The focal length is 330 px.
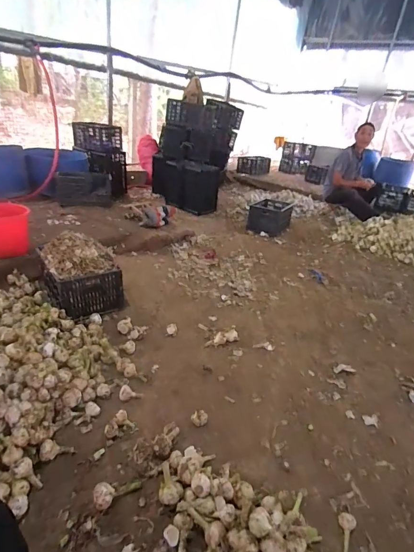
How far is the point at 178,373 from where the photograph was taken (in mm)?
1420

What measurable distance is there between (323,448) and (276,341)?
605 millimetres

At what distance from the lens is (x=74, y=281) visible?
5.132 feet

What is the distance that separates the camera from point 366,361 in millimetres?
1632

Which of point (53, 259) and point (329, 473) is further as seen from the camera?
point (53, 259)

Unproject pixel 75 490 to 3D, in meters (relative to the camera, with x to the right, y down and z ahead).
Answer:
(-0.393, 0.646, 0.936)

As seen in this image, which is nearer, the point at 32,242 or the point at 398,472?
the point at 398,472

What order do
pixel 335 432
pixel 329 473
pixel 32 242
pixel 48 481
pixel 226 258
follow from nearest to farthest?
pixel 48 481 → pixel 329 473 → pixel 335 432 → pixel 32 242 → pixel 226 258

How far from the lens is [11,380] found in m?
1.077

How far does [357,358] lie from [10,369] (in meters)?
1.528

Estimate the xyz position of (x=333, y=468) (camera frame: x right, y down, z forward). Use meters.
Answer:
(0.427, 0.656, 1.081)

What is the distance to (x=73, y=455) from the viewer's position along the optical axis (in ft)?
3.387

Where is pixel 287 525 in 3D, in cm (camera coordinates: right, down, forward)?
(20.6, 64.0, 80.1)

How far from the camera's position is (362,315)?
2.065 meters

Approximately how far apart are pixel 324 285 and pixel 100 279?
159.4 cm

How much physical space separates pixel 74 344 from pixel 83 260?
41.6cm

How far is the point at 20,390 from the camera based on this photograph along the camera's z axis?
107.6 cm

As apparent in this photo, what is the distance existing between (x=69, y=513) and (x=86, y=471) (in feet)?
0.461

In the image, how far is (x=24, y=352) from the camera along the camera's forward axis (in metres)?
1.170

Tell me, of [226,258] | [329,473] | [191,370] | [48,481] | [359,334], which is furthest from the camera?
[226,258]

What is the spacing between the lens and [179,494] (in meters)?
0.896

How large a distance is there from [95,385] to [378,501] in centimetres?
104.6

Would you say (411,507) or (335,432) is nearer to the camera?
(411,507)
